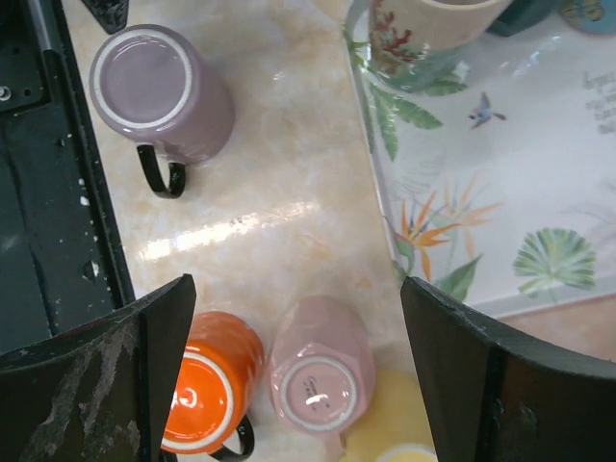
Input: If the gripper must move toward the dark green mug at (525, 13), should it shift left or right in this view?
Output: Right.
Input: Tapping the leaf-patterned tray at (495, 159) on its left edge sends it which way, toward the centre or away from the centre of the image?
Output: Away from the centre.
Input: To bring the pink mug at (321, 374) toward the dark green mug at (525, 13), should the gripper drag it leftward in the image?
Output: No.
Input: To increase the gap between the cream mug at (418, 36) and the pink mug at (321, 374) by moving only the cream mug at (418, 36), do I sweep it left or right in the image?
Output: Right.
